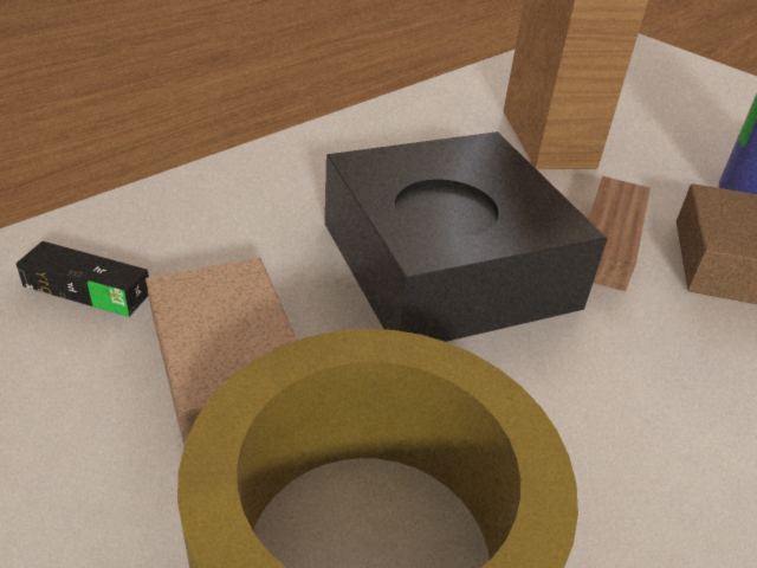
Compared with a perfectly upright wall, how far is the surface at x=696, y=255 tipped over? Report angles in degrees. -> 0
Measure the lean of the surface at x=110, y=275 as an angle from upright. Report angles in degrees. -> 90
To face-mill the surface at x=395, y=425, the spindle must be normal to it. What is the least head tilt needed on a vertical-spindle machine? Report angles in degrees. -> 90
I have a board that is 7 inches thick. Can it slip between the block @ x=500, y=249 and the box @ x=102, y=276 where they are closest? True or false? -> false
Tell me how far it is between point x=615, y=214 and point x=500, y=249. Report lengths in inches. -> 4
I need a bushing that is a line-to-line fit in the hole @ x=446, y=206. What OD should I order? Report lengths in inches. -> 2
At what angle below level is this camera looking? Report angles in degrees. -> 39
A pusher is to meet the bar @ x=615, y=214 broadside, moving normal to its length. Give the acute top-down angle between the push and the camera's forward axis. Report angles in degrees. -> 69
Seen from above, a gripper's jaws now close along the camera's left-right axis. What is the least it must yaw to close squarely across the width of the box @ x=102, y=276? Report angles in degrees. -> 75
